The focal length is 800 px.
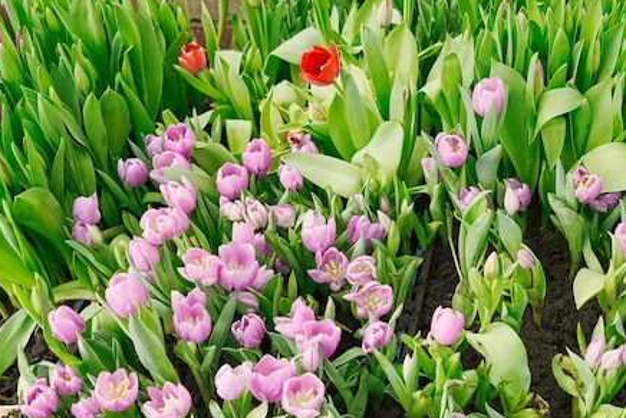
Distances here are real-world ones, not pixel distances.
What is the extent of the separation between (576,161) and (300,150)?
468mm

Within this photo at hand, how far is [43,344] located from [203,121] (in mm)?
517

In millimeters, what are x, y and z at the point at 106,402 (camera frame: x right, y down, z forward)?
(-246, 232, 959)

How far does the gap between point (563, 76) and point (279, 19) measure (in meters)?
0.70

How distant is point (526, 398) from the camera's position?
1.04 m

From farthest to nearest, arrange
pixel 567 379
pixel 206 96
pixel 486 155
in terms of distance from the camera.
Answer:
pixel 206 96
pixel 486 155
pixel 567 379

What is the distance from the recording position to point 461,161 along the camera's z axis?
1229 millimetres

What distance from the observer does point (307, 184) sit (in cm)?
141

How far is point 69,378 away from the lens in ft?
3.38

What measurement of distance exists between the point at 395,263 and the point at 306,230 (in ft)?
0.60

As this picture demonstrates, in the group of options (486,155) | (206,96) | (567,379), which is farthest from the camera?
(206,96)

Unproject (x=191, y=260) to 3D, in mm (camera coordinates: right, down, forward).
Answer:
(-166, 71, 1102)

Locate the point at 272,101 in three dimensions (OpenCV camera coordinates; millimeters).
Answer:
(-78, -205, 1542)

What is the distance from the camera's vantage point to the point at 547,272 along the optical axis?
53.1 inches

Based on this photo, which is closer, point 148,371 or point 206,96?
point 148,371

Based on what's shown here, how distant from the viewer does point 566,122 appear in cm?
136

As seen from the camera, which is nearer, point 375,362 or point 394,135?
point 375,362

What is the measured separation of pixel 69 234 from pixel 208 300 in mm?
354

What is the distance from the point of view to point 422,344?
1083mm

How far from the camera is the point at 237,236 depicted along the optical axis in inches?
44.8

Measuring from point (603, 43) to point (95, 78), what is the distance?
0.94 meters

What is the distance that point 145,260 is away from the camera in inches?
44.9

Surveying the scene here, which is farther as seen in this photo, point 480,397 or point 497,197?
point 497,197
